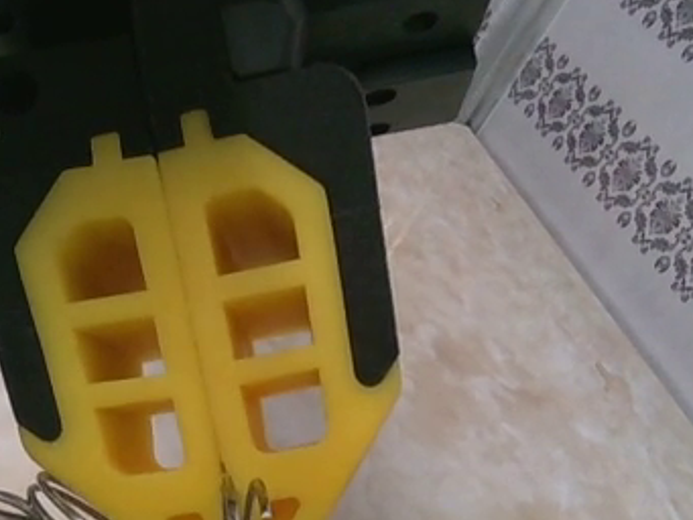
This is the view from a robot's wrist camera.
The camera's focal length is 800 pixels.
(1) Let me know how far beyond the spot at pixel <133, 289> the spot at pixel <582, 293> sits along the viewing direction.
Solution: around 584 millimetres
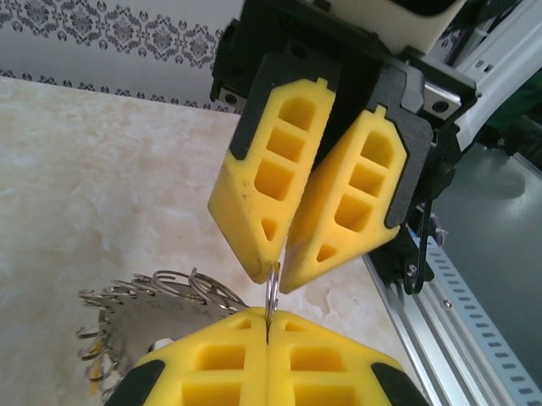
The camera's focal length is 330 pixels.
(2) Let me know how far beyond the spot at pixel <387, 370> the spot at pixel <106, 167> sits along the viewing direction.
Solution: around 327 millimetres
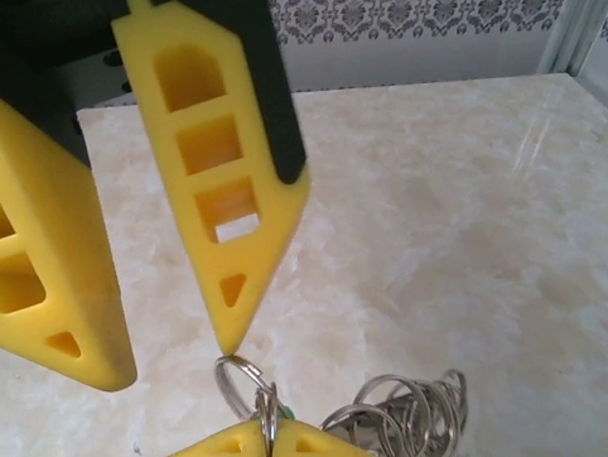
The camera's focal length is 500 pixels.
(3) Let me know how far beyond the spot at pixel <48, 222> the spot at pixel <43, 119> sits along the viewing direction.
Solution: around 21 millimetres
